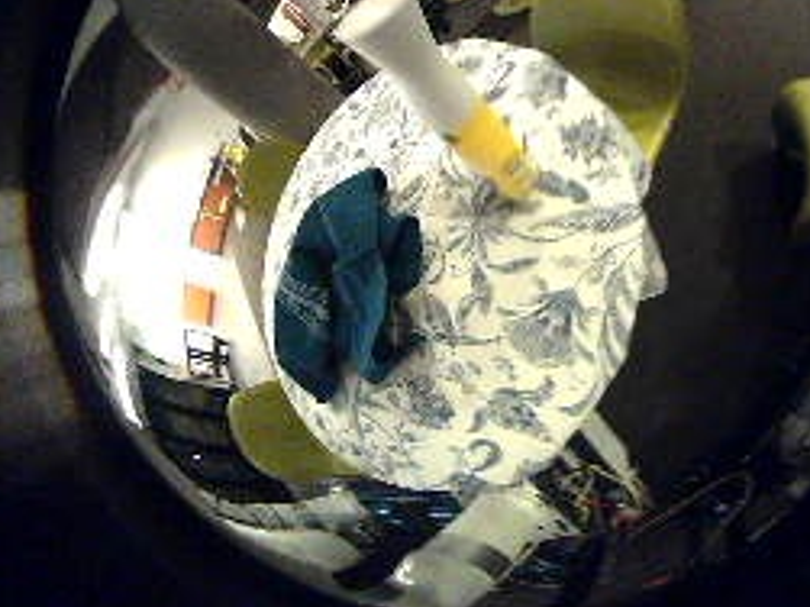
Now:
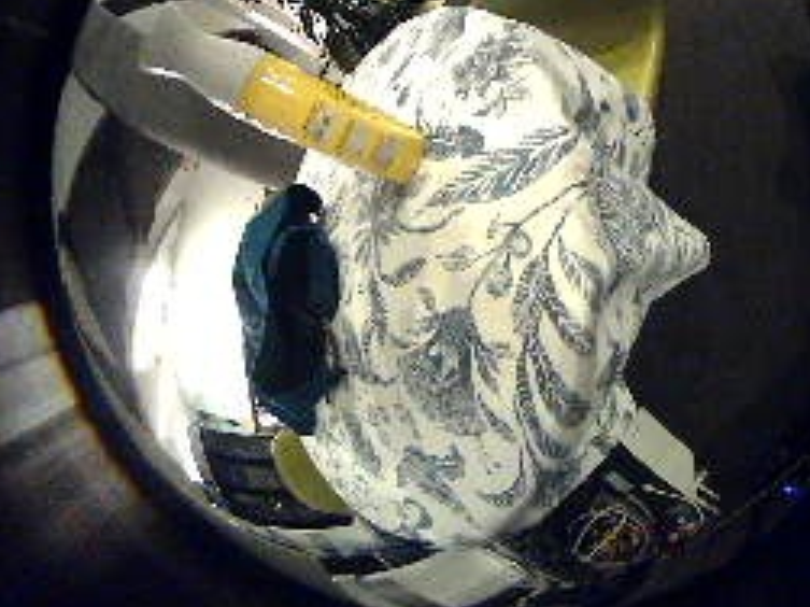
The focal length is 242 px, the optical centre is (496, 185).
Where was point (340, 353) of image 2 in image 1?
[417, 323]
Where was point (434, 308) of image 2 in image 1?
[545, 289]
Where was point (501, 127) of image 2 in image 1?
[602, 193]
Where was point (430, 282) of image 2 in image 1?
[544, 273]
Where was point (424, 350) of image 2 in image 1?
[533, 316]
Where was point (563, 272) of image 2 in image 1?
[631, 276]
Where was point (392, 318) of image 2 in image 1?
[500, 295]
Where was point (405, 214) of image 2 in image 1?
[517, 225]
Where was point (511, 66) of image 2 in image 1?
[609, 152]
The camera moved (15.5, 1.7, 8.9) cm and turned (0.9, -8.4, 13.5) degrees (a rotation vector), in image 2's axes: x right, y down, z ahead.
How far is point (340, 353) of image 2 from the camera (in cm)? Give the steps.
Same point in image 1: (417, 323)
Lens distortion: too large to triangulate
Estimated depth ≈ 20.4 cm
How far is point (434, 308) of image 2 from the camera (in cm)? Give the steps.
Same point in image 1: (545, 289)
Lens distortion: too large to triangulate
Estimated depth ≈ 14.5 cm
